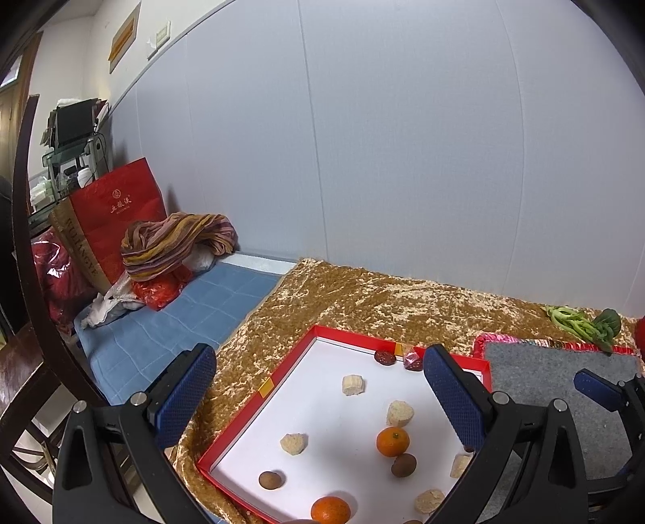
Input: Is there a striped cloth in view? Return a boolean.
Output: True
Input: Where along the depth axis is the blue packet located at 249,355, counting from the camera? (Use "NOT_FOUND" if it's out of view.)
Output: NOT_FOUND
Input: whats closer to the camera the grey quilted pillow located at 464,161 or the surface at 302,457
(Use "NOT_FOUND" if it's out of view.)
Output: NOT_FOUND
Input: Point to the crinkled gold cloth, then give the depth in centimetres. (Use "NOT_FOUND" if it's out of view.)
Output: 362,298, 44.1 cm
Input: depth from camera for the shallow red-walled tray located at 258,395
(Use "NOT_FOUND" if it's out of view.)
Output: 26.7 cm.
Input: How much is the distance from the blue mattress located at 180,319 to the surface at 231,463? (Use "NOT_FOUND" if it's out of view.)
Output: 33.7 cm.
